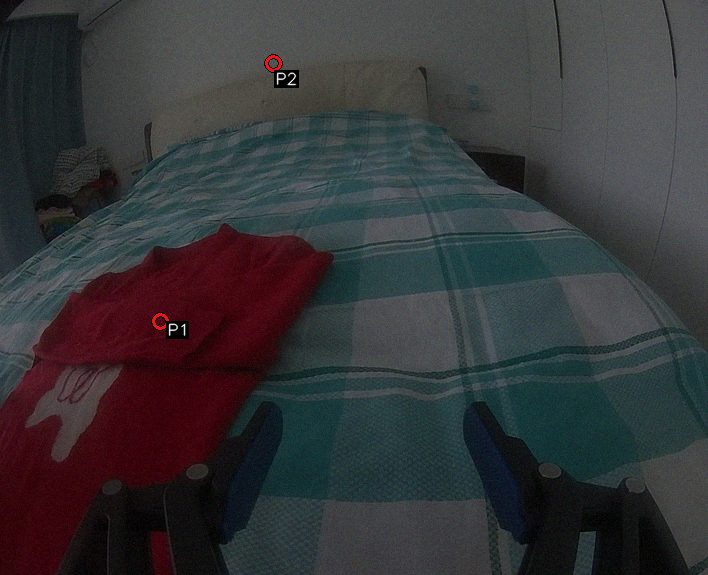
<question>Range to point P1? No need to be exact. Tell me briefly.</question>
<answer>Looks like 251 millimetres.</answer>
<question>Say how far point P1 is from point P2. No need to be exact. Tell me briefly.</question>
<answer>1789 millimetres</answer>
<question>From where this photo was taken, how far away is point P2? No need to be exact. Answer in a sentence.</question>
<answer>The camera is 1435 millimetres from point P2.</answer>
